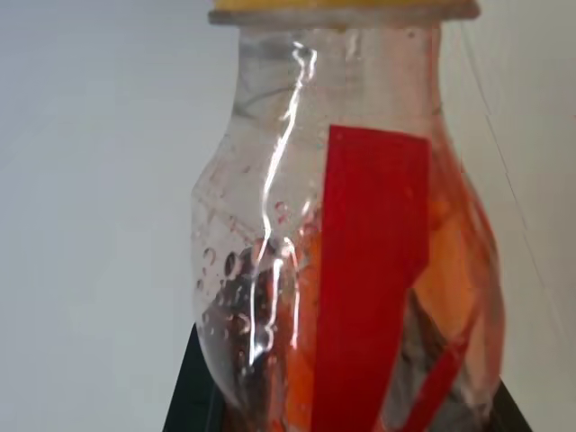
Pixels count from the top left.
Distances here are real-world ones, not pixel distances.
The direct distance between pixel [570, 80] and pixel [562, 101] works out to 1.2cm.
The actual distance between pixel [567, 23] and pixel [574, 128] is close to 6.8cm.
In this image, the depth of pixel [517, 239] is roughly 25.0cm.
As far as I can tell, pixel [543, 303] is 23.5cm from the camera.
Between pixel [539, 60] and pixel [543, 303], the distance is 16.5cm.
From where the picture was taken, pixel [574, 128] is about 21.8cm away.
